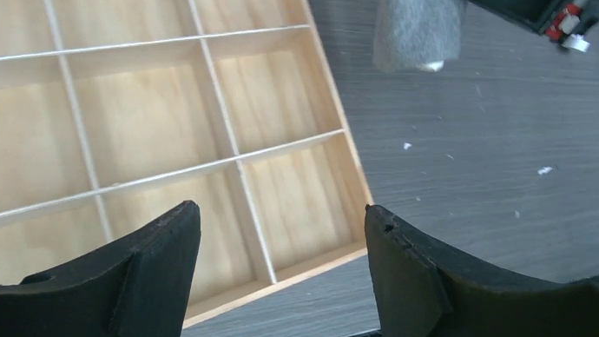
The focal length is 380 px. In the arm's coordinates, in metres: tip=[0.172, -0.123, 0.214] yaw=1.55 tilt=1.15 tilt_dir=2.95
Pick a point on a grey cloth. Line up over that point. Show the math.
Grey cloth: at (421, 13)
Spot straight below the gripper: (200, 240)
Gap right in the image ≈ 0.117 m
Gap up in the image ≈ 0.148 m
Image right, in the arm's axes = (cos(yaw), sin(yaw)) = (cos(1.55), sin(1.55)) = (0.021, 1.000)
Image up, in the arm's axes = (-sin(yaw), cos(yaw)) = (-1.000, 0.021)
Move = gap right × image right + gap up × image up = 0.117 × (0.021, 1.000) + 0.148 × (-1.000, 0.021) = (-0.146, 0.120) m
Goal = tip + move = (0.172, -0.123) + (-0.146, 0.120) = (0.026, -0.003) m
Distance to move = √((-0.146)² + 0.120²) = 0.189 m
Lined up to begin with (within 0.02 m)? 0.189 ≥ 0.02, so no
